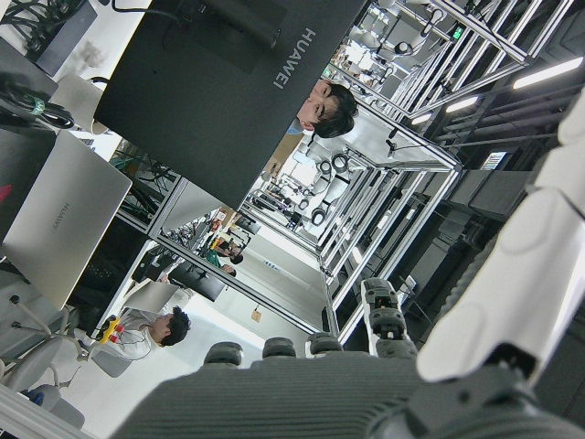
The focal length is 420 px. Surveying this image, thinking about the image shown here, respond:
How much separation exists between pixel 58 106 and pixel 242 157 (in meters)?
0.320

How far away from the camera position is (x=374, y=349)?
7.16 inches

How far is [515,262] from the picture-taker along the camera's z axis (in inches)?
3.49

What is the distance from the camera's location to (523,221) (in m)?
0.092

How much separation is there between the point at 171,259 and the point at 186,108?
1812 mm

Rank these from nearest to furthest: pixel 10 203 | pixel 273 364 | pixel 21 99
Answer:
pixel 273 364, pixel 21 99, pixel 10 203

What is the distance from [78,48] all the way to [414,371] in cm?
90.7

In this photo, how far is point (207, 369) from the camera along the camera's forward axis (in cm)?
10.8

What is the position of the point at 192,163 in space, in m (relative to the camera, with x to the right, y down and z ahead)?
(-0.172, -0.101, 0.724)

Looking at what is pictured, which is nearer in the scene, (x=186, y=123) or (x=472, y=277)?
(x=472, y=277)

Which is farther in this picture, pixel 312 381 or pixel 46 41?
pixel 46 41

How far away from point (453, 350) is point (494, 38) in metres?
2.392

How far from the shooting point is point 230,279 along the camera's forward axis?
2199 millimetres

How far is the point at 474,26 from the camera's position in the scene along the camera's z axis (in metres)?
2.066

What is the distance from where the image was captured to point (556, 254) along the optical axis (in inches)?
3.37

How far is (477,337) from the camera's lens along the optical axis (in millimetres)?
86

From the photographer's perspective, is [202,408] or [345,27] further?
[345,27]

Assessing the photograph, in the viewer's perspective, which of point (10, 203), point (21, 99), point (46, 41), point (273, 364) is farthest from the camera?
point (10, 203)

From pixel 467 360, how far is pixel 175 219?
2.377 metres

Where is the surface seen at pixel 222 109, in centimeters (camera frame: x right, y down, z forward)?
(-11.8, -18.9, 70.8)

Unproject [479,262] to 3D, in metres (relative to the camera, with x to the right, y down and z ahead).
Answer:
(0.042, 0.009, 0.096)

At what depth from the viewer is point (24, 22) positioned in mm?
625

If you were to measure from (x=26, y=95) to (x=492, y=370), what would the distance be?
0.749 m
